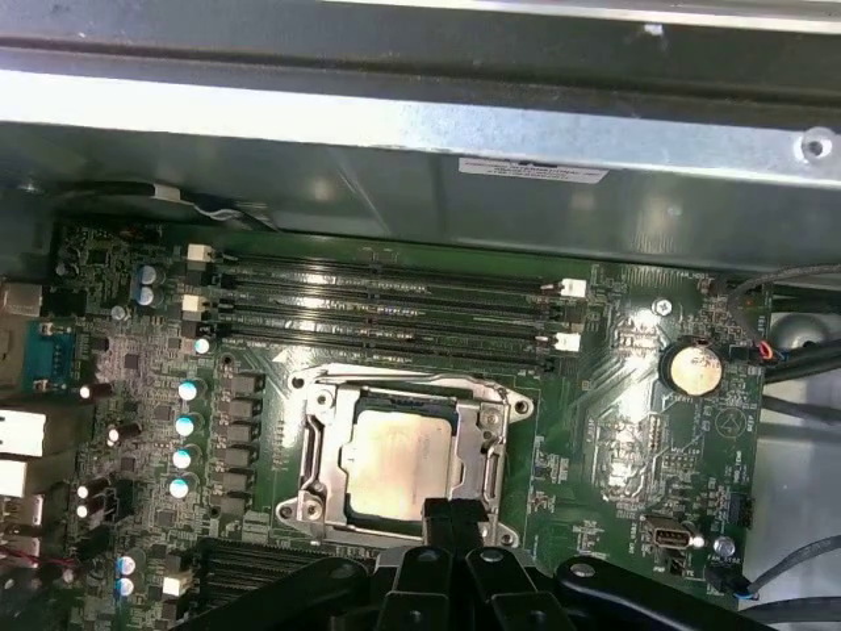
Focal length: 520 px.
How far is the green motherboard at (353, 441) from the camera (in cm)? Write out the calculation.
Actual size ≈ 28.3 cm
Edges: (95, 425), (752, 466)
Size in the image = √((752 − 95)² + (466 − 425)²) = 658 px
Distance from the camera = focal length × actual size / size in the image = 520 × 28.3 / 658 = 22.4 cm
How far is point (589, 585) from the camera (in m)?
0.104
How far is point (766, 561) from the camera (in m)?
0.225
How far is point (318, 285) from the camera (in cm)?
22.2
